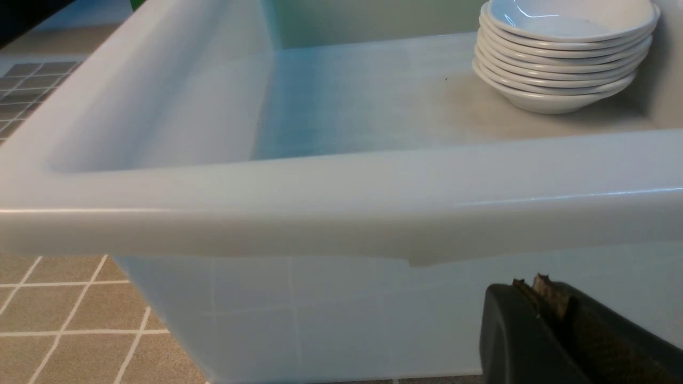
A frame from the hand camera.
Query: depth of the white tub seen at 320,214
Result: 0.13 m
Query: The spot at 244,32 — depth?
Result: 0.44 m
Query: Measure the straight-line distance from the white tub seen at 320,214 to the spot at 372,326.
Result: 0.09 m
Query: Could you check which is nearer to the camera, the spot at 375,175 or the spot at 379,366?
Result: the spot at 375,175
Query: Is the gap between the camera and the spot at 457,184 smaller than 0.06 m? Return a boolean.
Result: false
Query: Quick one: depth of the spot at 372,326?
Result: 0.20 m
